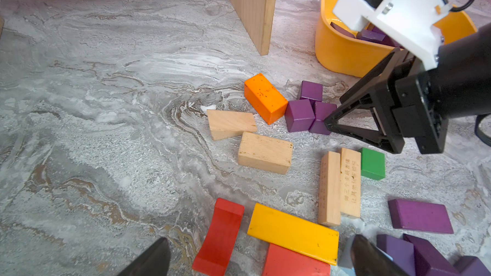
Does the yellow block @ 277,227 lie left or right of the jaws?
Easy: right.
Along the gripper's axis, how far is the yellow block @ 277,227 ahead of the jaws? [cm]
I'd say 6.6 centimetres.
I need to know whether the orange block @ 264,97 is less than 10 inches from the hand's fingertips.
yes
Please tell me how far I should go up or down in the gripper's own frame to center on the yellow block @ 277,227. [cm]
Shift 7.0 centimetres down.
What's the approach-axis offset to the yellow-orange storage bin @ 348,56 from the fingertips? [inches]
Around 9.1 inches forward.
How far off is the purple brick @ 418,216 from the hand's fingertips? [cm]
Looks like 21.0 centimetres.
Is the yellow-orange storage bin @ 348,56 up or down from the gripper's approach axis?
Move the gripper up.
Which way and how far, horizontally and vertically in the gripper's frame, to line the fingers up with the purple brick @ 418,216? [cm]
Move 17.5 centimetres right and 7.7 centimetres down.
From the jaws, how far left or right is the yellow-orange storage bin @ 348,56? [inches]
Just about 5.1 inches right.
